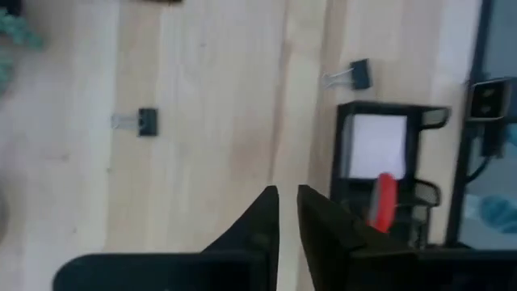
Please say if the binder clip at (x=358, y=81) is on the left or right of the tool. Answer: I'm going with right.
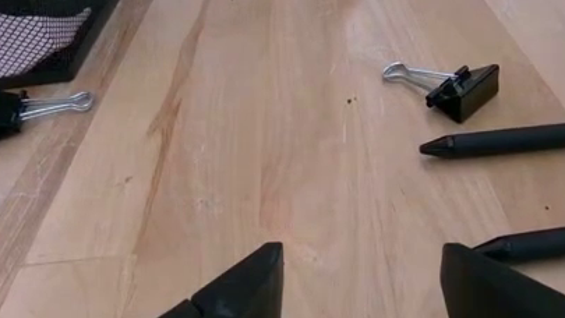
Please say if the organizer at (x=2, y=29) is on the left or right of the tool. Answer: I'm going with left.
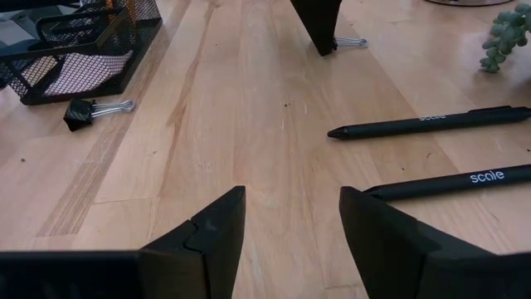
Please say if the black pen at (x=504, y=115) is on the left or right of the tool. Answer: I'm going with right.
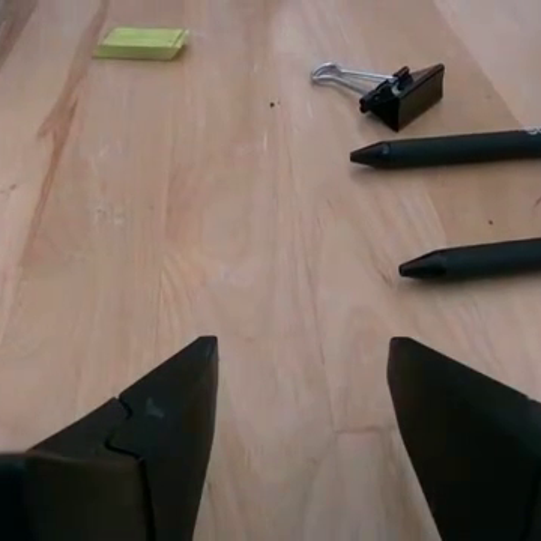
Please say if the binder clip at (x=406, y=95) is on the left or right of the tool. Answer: I'm going with right.
